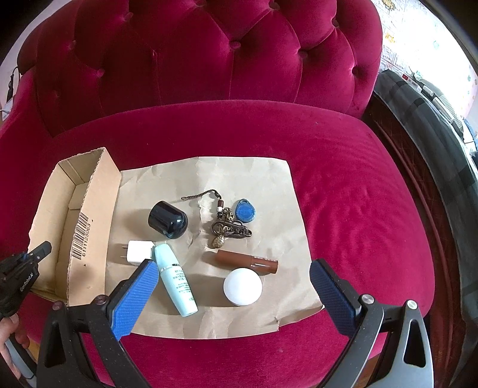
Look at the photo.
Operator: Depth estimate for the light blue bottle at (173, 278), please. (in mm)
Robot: I'd estimate 176 millimetres.
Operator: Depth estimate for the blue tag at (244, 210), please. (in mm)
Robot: I'd estimate 242 millimetres.
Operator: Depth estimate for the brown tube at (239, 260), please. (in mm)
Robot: I'd estimate 203 millimetres.
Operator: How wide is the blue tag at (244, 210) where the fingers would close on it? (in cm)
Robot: I'd estimate 2.8 centimetres.
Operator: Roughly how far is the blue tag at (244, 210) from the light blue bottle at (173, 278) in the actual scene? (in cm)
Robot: I'd say 12.3 centimetres.
